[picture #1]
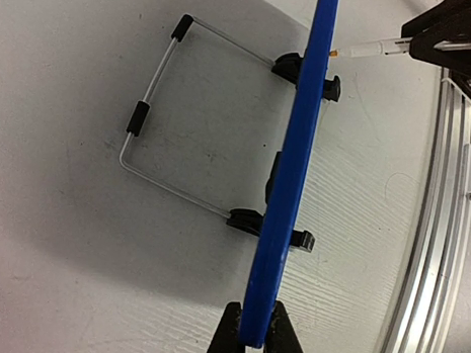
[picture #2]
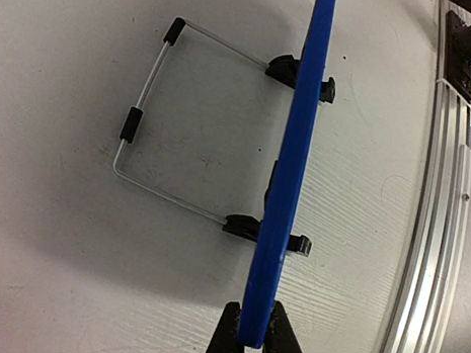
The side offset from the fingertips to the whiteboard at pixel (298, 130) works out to 8 millimetres right.
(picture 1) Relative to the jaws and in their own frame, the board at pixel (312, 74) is 12 millimetres right, 67 millimetres up and 14 millimetres forward.
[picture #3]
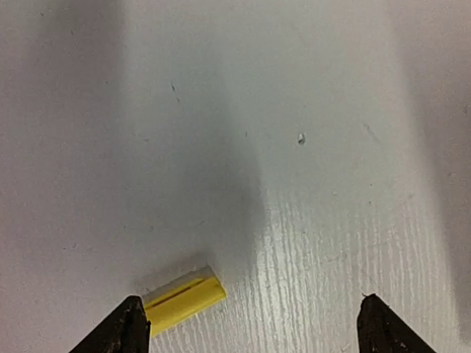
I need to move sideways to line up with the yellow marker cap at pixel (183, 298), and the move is 33 millimetres left.
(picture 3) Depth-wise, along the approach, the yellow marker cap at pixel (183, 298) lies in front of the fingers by 32 millimetres.
